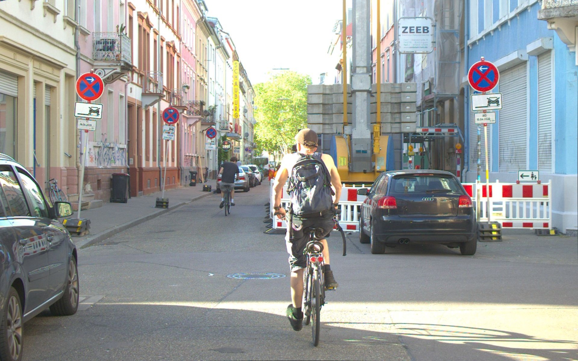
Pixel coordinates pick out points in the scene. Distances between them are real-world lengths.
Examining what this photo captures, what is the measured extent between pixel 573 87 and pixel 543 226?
9.43 ft

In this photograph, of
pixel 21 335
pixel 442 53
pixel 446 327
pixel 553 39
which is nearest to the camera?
pixel 21 335

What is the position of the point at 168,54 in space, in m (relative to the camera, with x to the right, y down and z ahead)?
(-5.80, -5.97, 50.61)

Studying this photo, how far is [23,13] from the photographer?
23726mm

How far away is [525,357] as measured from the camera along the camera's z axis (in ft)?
27.2

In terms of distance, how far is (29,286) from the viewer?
7.83 m

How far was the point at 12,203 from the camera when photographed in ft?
26.1

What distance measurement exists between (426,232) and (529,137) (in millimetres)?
9129

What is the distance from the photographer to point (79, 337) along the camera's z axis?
899cm

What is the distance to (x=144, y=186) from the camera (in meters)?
42.9

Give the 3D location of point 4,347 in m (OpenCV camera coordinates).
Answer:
(-1.98, 1.19, 7.22)

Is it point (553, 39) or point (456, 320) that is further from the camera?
point (553, 39)

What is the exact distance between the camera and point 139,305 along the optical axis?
11.1 meters

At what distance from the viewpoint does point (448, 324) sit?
9.78 meters

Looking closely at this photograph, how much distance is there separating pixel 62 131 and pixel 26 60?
4640 millimetres

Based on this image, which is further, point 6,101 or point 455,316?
point 6,101

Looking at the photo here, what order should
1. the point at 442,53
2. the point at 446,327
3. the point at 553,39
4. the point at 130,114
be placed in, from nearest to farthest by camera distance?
the point at 446,327
the point at 553,39
the point at 442,53
the point at 130,114

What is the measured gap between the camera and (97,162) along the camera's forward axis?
1278 inches

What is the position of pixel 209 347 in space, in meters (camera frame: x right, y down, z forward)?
(-0.64, 1.39, 8.45)

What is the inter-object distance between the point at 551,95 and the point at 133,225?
10.3 meters

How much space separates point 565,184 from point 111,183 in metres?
17.9

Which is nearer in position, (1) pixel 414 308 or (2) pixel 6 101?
(1) pixel 414 308

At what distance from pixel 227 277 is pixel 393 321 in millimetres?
4116
